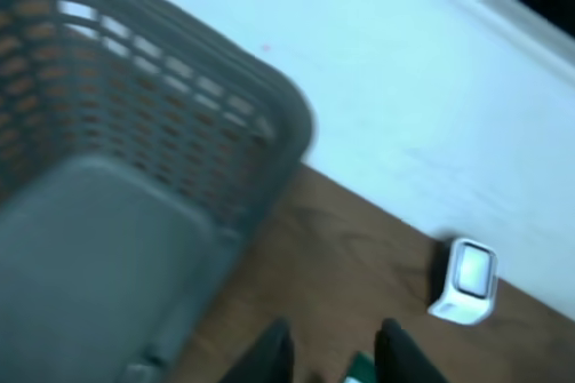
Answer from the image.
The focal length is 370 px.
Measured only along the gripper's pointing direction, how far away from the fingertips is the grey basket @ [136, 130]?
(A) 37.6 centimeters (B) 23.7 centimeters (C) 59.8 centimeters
A
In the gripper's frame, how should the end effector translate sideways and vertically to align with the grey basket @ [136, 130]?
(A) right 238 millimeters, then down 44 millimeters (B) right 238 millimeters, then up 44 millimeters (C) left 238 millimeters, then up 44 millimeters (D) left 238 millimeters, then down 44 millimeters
D
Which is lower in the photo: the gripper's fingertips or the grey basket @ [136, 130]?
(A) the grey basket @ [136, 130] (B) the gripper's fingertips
B
